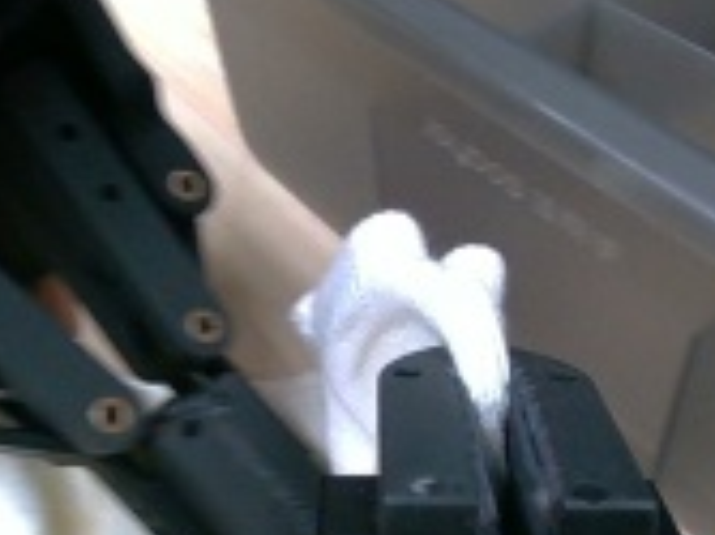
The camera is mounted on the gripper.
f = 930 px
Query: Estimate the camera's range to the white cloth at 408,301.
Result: 94 millimeters
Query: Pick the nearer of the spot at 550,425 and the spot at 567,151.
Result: the spot at 550,425
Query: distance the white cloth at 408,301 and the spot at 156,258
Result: 56 millimeters
